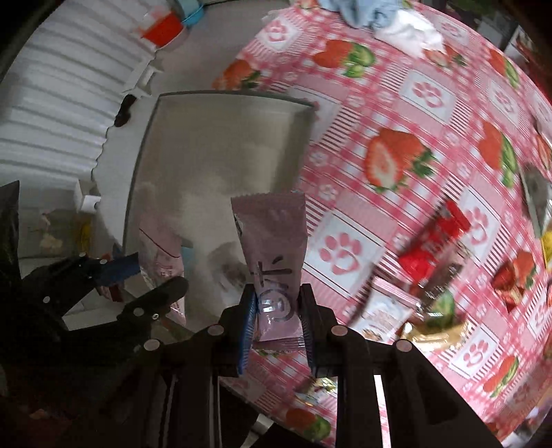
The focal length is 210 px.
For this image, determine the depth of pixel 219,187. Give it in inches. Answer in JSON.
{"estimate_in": 9.5}
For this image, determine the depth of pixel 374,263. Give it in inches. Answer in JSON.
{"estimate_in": 8.3}
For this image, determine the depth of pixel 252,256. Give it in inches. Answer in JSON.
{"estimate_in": 4.4}
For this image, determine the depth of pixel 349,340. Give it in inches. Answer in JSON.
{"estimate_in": 2.8}
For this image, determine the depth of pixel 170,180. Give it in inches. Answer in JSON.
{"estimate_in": 9.9}
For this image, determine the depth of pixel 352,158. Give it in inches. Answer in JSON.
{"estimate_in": 8.5}
